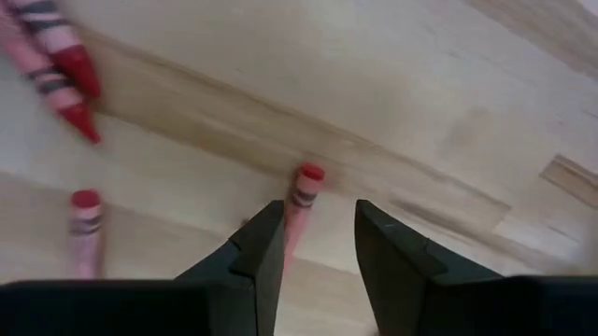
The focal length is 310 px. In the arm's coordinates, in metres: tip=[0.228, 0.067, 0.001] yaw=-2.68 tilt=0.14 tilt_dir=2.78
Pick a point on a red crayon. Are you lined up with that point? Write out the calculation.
Red crayon: at (54, 87)
Spot straight below the gripper: (321, 199)
Gap right in the image ≈ -0.078 m
Gap up in the image ≈ 0.048 m
Image right, in the arm's axes = (cos(yaw), sin(yaw)) = (cos(-2.68), sin(-2.68)) = (-0.895, -0.445)
Image up, in the arm's axes = (-sin(yaw), cos(yaw)) = (0.445, -0.895)
Move = gap right × image right + gap up × image up = -0.078 × (-0.895, -0.445) + 0.048 × (0.445, -0.895) = (0.091, -0.008) m
Target = tip + move = (0.228, 0.067) + (0.091, -0.008) = (0.319, 0.059) m
Length of the move = √(0.091² + (-0.008)²) = 0.091 m
Lined up (within 0.02 m)? 0.091 ≥ 0.02, so no
